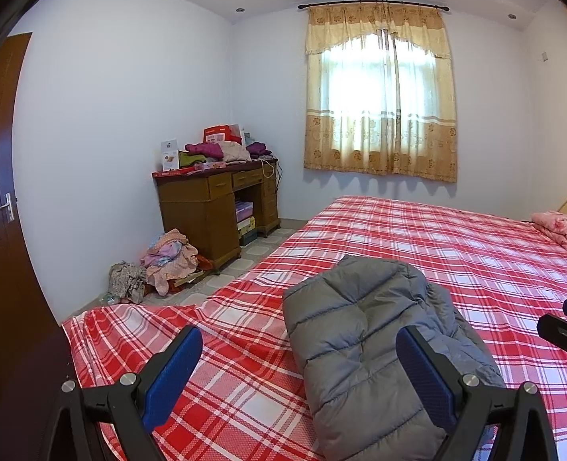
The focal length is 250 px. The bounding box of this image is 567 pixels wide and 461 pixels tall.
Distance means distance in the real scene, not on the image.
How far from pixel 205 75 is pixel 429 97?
224.1cm

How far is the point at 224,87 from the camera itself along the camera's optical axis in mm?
2470

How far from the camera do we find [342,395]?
0.206 meters

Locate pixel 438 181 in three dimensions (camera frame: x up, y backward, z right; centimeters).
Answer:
(51.3, -200.2, 148.5)

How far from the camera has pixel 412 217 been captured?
3.620 ft

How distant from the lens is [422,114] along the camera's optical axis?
6.050 ft

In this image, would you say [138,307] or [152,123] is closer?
[138,307]

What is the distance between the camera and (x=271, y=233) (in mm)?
2627

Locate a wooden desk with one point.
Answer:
(216,205)

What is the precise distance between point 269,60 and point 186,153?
1527 mm

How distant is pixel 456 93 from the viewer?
163.9cm

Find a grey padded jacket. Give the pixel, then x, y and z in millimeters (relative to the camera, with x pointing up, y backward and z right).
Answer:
(360, 341), at (-137, -272, 95)

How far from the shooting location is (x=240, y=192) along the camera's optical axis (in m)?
2.391

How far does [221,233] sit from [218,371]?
1631mm

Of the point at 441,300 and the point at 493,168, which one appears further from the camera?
the point at 493,168

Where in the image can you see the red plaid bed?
(475,253)

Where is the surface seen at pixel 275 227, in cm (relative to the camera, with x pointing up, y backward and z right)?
(3.4, -274.7, -8.4)

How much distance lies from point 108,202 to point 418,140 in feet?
8.680

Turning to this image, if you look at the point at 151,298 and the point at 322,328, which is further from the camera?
the point at 151,298

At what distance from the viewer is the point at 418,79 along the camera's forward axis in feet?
5.711
